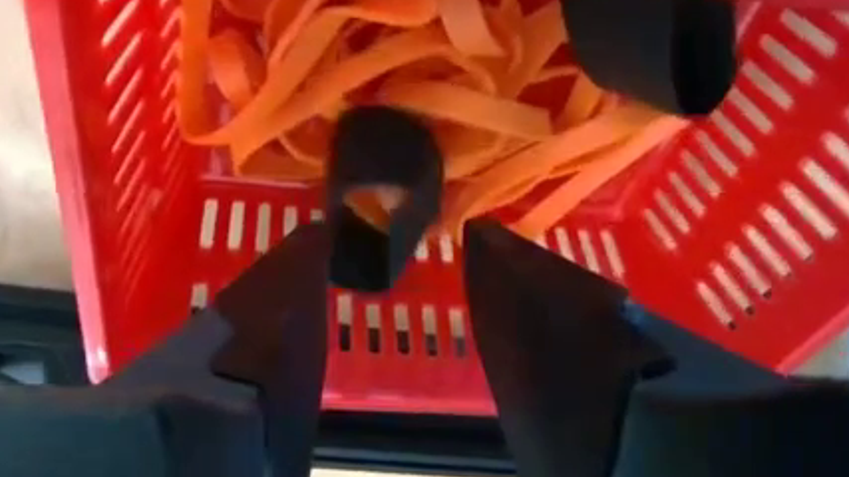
Q: Does the red basket at (x=804, y=209) sit on the left-hand side of the gripper in this picture? (yes/no)
A: No
Q: How far must the end effector move forward until its tips are level with the red basket at (x=804, y=209)?
A: 2.6 centimetres
